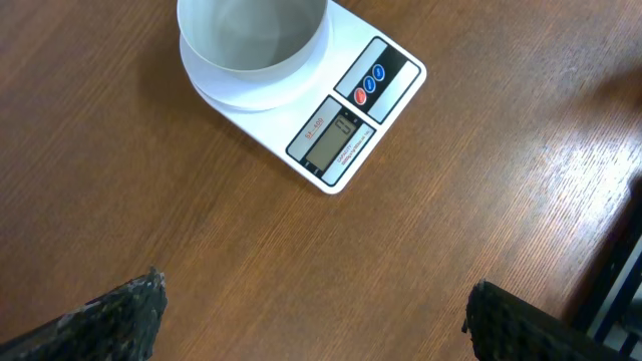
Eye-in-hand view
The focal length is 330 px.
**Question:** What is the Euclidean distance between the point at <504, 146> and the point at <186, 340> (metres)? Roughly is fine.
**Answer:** Around 0.35 m, point to point.

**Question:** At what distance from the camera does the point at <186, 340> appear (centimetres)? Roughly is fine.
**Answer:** Its depth is about 30 cm.

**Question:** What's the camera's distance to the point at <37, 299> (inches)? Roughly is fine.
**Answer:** I'd say 12 in.

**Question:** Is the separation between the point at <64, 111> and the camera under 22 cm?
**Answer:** No

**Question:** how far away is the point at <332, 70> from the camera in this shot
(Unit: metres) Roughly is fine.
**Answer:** 0.30 m, roughly.

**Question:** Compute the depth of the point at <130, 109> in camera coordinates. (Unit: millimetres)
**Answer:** Maybe 340 mm.

